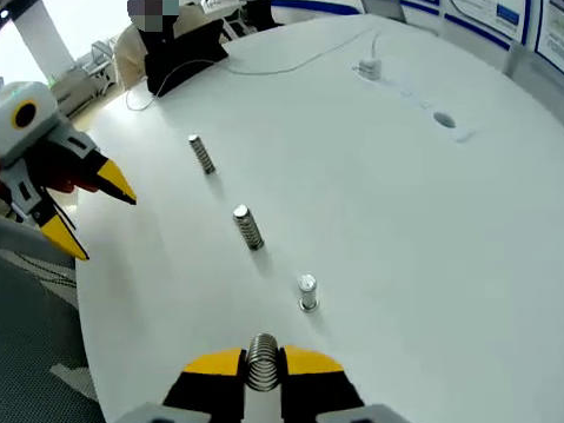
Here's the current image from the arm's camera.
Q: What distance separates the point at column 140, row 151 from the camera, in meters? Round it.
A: Approx. 0.37 m
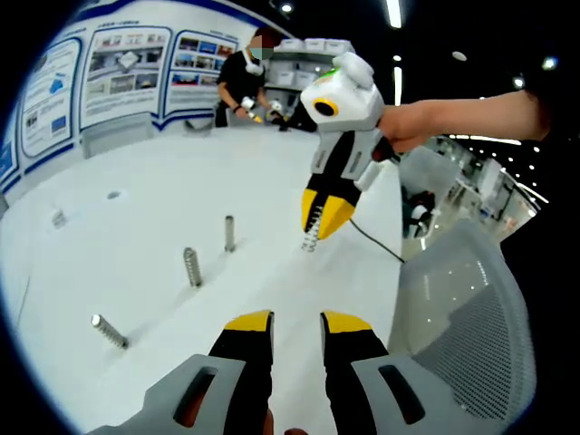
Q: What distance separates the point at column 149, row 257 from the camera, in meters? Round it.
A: Approx. 0.22 m
